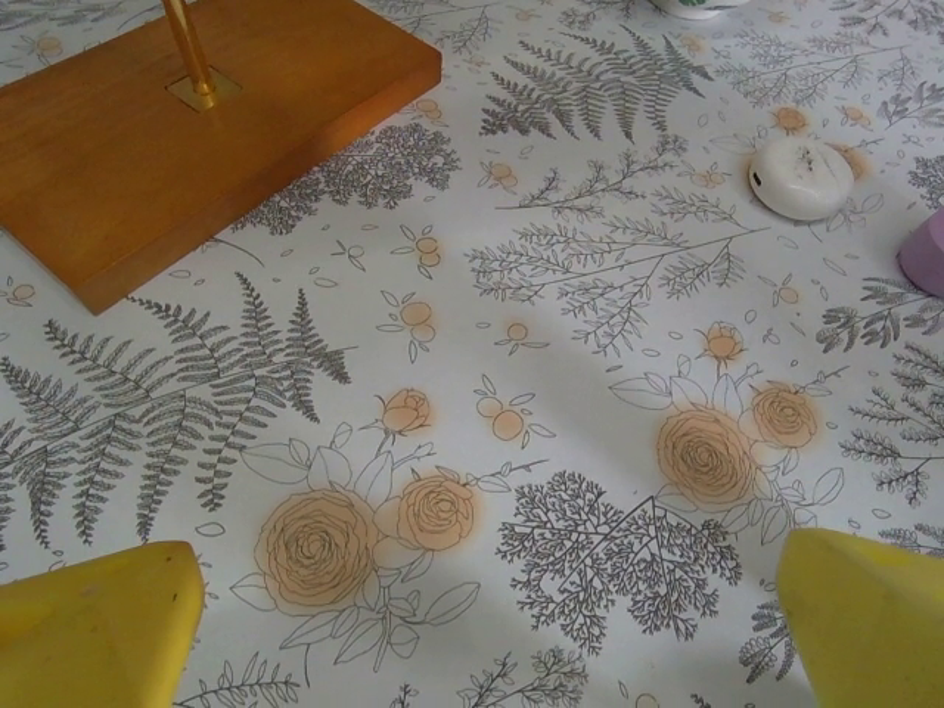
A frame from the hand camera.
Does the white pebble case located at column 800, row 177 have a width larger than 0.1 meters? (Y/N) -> N
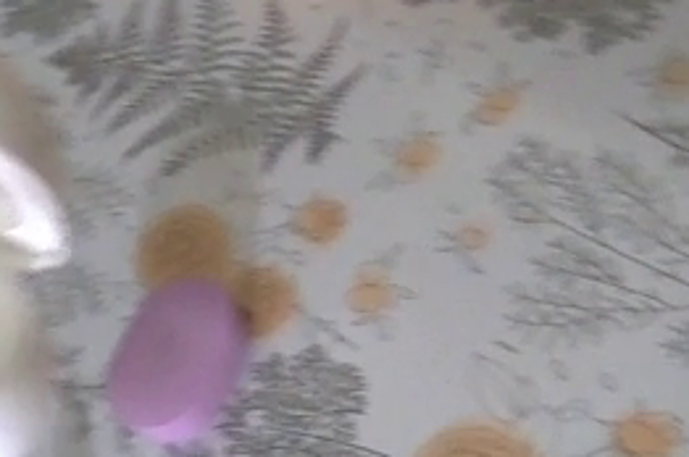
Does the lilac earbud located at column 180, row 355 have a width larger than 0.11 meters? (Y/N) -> N
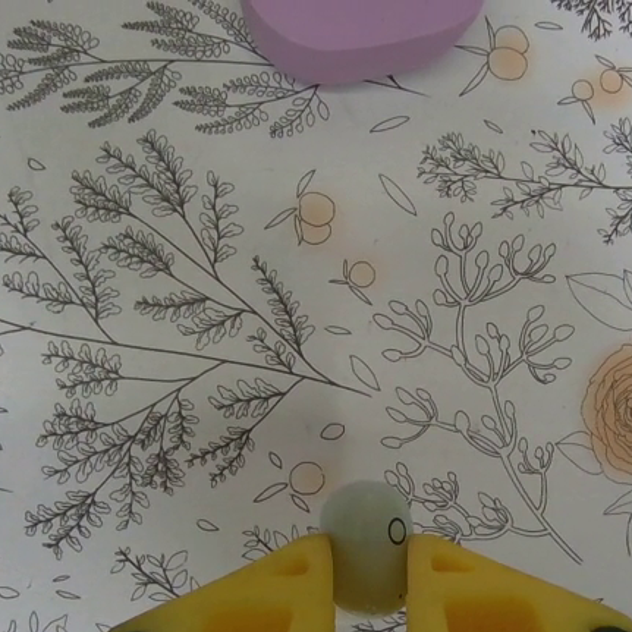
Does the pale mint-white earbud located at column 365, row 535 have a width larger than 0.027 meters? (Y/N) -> N
